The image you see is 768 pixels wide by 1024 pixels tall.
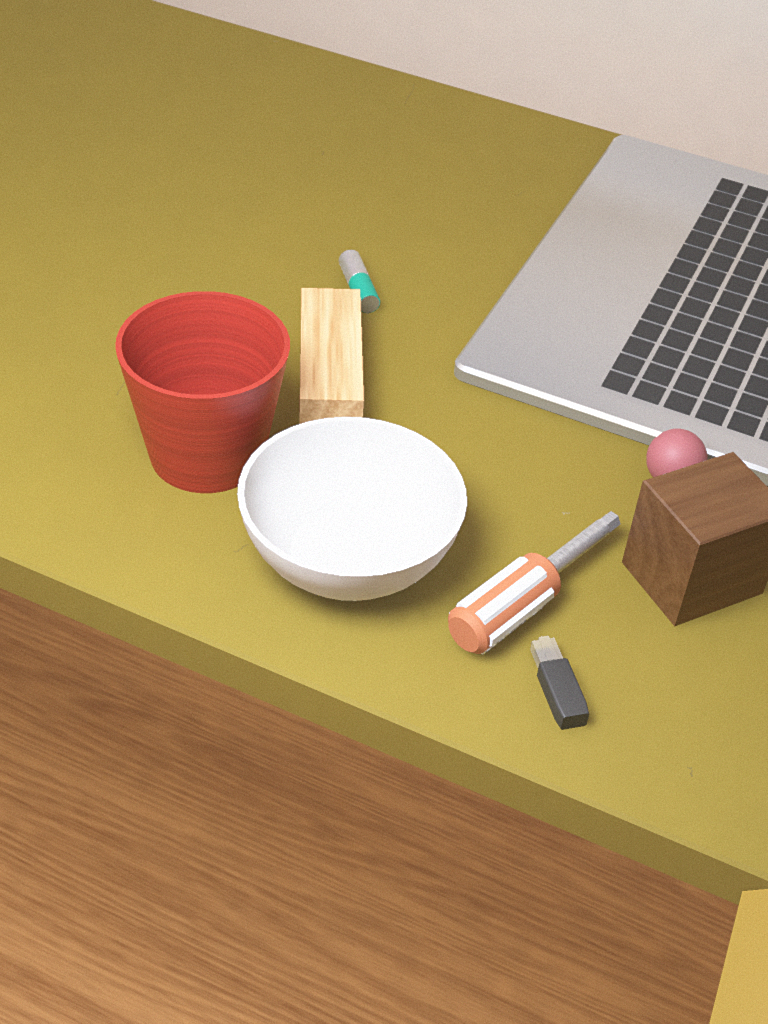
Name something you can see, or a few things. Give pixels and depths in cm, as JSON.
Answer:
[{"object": "ball", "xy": [674, 451], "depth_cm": 77.2}, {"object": "cup", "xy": [203, 363], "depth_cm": 79.0}]

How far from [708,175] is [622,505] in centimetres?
34.4

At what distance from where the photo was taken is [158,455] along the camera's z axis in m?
0.76

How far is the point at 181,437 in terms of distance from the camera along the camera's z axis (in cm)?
73.2

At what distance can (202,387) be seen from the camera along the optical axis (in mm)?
798

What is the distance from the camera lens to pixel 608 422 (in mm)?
819

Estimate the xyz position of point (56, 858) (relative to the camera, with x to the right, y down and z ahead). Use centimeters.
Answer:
(-33.3, 35.2, 144.9)

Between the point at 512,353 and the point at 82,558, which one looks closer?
the point at 82,558

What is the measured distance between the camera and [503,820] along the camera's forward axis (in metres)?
1.51

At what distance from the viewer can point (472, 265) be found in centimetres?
93.7

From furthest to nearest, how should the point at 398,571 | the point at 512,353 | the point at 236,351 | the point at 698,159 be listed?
the point at 698,159
the point at 512,353
the point at 236,351
the point at 398,571

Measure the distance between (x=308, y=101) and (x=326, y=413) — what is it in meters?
0.38

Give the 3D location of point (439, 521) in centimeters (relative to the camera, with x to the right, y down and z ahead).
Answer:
(2.8, 0.5, 73.3)

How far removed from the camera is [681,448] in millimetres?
772

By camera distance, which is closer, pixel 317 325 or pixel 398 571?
pixel 398 571

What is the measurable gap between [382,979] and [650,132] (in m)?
0.82

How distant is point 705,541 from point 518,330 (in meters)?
0.24

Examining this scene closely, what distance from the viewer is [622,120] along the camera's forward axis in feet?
3.89
